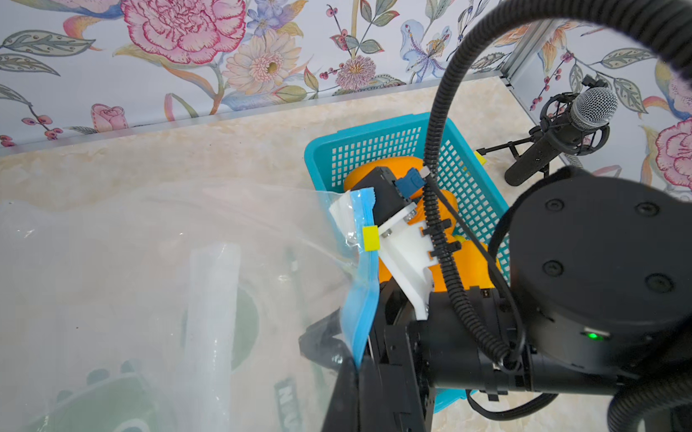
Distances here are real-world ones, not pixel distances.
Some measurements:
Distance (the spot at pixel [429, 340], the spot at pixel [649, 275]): 10.8 centimeters
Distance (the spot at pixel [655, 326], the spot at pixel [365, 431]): 9.2 centimeters
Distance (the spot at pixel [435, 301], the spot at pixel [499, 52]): 77.6 centimeters
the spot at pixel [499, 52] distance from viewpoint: 71.1 centimeters
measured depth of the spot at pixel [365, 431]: 6.5 centimeters
